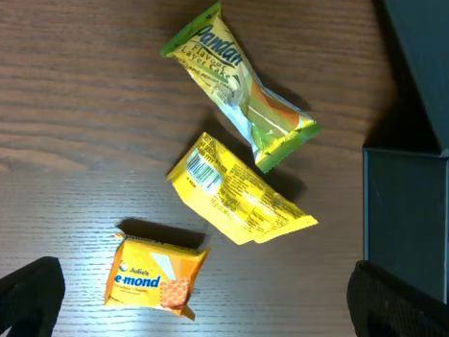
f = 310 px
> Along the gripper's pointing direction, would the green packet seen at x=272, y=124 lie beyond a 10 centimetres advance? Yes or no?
Yes
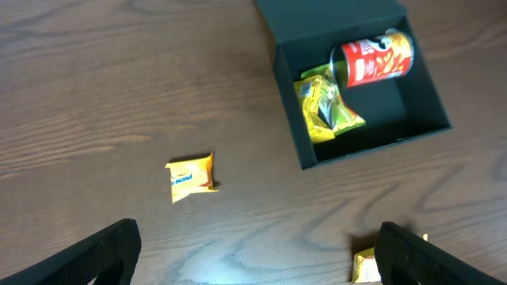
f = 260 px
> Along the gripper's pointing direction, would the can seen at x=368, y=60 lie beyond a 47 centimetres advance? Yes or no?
No
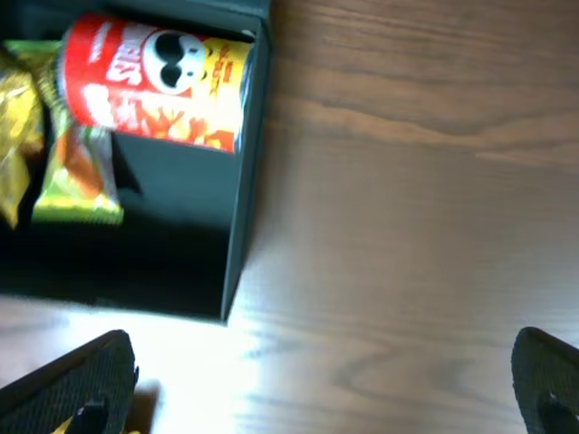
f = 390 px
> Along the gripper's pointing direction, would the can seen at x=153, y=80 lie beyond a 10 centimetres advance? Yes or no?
Yes
